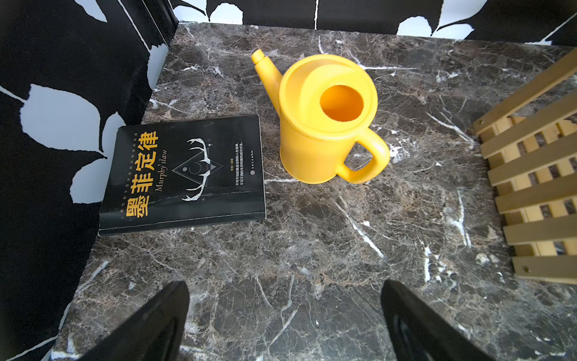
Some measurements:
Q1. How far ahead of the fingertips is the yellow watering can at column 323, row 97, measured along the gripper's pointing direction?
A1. The yellow watering can at column 323, row 97 lies ahead of the gripper tips, along the gripper axis, by 0.146 metres.

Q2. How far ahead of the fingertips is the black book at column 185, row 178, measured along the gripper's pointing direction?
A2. The black book at column 185, row 178 lies ahead of the gripper tips, along the gripper axis, by 0.179 metres.

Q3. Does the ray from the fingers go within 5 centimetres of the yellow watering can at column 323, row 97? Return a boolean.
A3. false

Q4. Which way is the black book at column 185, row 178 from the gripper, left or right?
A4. From the hand's current position, the black book at column 185, row 178 is to the left.

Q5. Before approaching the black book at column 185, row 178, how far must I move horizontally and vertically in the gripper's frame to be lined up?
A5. In the tool frame, pointing the fingers straight at the black book at column 185, row 178 calls for a shift of 0.132 metres to the left and 0.039 metres down.

